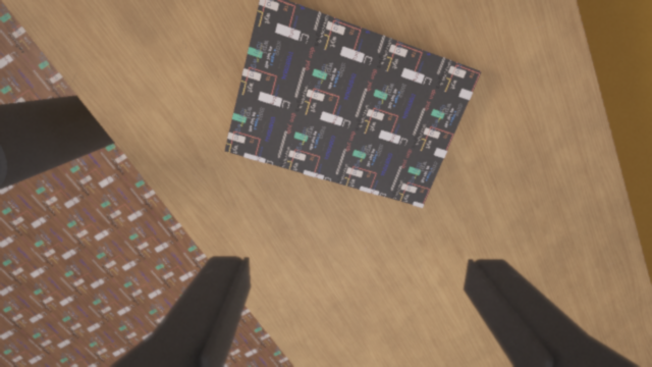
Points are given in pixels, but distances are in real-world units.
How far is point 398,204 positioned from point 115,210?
1.217 m

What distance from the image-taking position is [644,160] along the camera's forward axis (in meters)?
0.715

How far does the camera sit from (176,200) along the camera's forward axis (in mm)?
395

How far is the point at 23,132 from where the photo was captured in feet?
1.239

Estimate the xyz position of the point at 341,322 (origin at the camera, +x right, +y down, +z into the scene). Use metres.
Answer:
(0.022, 0.191, 0.467)

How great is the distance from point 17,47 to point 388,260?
4.375 ft

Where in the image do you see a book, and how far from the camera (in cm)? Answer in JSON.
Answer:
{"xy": [346, 103], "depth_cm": 34.3}

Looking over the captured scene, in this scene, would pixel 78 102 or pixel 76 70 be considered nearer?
pixel 76 70

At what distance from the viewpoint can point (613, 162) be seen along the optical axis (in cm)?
41.7

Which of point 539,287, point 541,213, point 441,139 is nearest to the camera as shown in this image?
point 441,139

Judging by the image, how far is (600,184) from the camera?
0.425 meters

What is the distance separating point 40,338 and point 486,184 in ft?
6.015

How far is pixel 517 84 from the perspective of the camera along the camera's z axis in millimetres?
378

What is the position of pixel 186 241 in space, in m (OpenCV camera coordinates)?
(-0.541, 0.224, 1.322)

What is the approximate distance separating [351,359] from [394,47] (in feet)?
1.369

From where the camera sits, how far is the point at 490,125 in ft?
1.284

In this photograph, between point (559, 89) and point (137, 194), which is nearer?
point (559, 89)

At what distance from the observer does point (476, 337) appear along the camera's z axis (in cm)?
49.2
